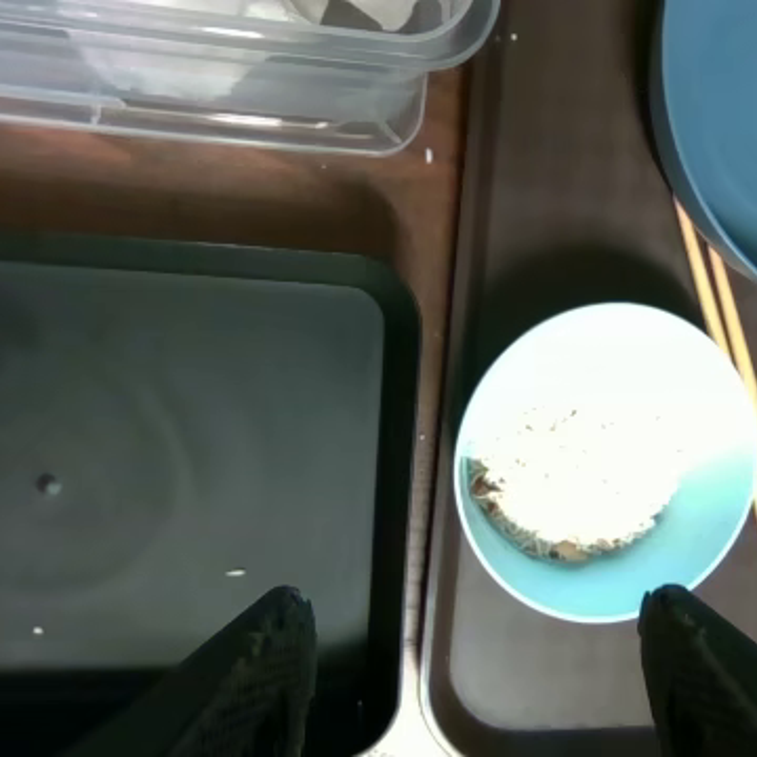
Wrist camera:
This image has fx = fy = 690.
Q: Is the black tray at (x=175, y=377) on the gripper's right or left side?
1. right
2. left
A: 2
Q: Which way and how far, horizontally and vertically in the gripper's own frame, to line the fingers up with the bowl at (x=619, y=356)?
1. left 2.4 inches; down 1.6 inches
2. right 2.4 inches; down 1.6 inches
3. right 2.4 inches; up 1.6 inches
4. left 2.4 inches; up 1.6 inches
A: 2
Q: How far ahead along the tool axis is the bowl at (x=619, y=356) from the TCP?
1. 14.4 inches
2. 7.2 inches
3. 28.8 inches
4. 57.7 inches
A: 2
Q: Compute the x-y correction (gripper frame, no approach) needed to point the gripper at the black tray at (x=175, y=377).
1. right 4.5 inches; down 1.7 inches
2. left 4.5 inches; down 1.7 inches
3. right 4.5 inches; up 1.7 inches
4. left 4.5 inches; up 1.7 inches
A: 2
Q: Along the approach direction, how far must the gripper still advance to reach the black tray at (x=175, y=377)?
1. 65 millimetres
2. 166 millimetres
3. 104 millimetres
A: 2
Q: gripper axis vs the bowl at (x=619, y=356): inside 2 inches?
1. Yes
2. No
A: 2
